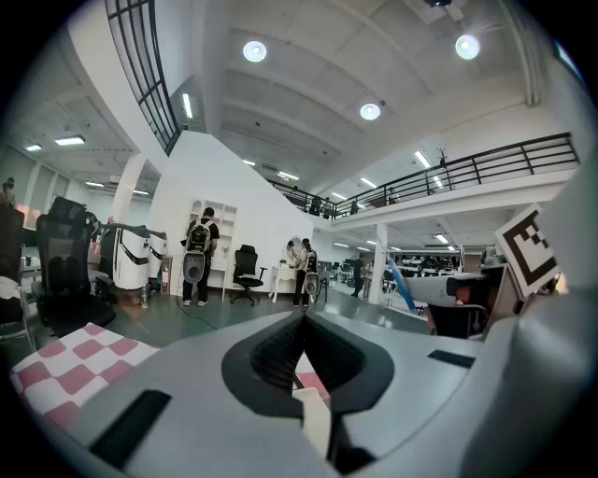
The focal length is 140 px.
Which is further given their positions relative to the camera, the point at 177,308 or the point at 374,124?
the point at 374,124

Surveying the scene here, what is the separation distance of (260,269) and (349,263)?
16.055ft

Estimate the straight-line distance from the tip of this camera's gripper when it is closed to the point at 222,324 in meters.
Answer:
2.098

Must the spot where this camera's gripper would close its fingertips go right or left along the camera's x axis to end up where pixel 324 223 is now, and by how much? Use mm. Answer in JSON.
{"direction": "right", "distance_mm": 925}

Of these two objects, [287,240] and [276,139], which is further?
[276,139]

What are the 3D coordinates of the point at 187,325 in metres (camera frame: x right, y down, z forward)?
(-1.399, 1.044, 1.299)

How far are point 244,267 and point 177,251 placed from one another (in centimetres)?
145.2

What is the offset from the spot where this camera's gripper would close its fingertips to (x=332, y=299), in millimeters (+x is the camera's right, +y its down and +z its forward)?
(849, 1576, 3594)

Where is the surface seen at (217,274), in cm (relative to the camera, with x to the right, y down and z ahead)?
(-181.1, 72.2, 274.5)

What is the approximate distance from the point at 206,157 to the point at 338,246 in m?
6.022

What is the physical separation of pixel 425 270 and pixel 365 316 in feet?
5.577

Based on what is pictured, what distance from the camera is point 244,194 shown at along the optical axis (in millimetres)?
3057

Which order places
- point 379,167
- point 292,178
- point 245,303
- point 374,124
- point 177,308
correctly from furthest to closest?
point 292,178 > point 379,167 > point 374,124 > point 245,303 > point 177,308

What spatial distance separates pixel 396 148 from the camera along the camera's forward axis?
3.555 metres

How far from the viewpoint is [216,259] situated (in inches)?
103.62

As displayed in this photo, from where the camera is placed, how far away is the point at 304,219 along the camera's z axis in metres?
3.735

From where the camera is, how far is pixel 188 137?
2492 millimetres

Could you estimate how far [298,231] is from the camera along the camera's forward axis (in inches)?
143.48

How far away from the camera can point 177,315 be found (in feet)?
4.622

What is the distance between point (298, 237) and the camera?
3632 millimetres

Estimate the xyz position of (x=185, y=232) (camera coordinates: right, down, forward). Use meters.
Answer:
(-2.401, -0.161, 2.450)

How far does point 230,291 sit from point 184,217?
1871 millimetres

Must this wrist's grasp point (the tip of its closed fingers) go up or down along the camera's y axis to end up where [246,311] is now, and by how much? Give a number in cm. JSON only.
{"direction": "down", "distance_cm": 113.2}

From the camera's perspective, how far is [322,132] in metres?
4.824

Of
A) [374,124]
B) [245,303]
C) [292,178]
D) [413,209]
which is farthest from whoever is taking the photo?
[292,178]

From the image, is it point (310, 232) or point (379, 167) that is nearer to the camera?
point (310, 232)

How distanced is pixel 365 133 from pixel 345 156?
4.236ft
